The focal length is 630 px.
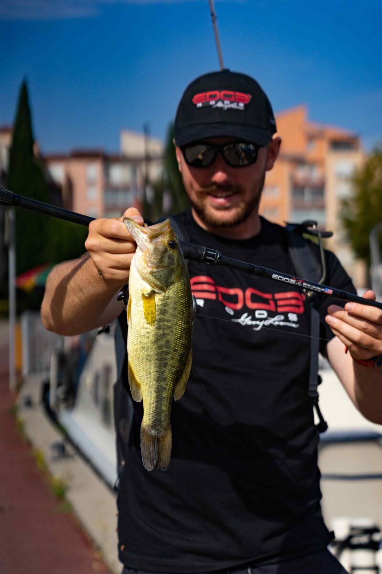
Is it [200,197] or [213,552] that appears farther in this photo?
[200,197]

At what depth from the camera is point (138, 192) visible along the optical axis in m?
52.8

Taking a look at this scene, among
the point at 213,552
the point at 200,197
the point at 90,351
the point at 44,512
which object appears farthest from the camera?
the point at 90,351

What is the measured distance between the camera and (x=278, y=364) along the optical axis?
267cm

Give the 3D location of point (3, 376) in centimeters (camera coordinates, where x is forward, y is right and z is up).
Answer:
(1545, -462, -220)

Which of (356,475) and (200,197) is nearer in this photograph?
(200,197)

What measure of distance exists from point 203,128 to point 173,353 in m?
1.31

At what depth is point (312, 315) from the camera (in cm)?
283

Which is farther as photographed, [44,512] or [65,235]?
[65,235]

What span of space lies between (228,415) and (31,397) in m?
10.2

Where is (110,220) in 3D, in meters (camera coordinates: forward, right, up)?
(1.98, -0.26, 0.21)

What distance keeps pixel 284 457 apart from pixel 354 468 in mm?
2231

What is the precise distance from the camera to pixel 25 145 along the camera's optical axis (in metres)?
37.9

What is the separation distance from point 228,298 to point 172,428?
0.61m

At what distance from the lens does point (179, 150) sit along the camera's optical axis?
3.05 meters

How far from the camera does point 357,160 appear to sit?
70.8 m

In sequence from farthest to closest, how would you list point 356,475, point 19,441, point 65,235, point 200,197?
point 65,235 → point 19,441 → point 356,475 → point 200,197

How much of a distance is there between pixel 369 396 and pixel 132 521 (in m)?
1.13

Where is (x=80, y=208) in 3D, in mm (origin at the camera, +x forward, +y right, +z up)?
(71062, -12495, 8918)

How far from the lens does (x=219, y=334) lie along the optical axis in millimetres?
2664

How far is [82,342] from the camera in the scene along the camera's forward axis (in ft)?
29.6

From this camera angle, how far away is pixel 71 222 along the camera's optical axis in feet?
6.99

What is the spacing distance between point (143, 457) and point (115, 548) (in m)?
3.83
